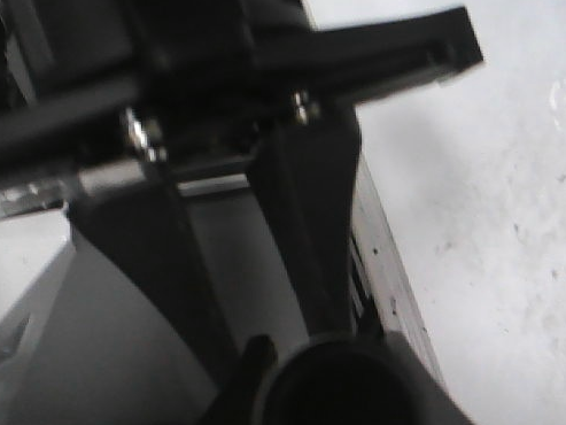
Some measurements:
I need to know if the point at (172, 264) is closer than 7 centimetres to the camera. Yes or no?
No
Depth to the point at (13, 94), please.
Roughly 14.1 centimetres from the viewpoint.
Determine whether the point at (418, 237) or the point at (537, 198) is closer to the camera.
I'd say the point at (537, 198).
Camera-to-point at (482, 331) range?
Depth: 23.3 centimetres.
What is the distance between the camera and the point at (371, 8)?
33.3 centimetres from the camera.
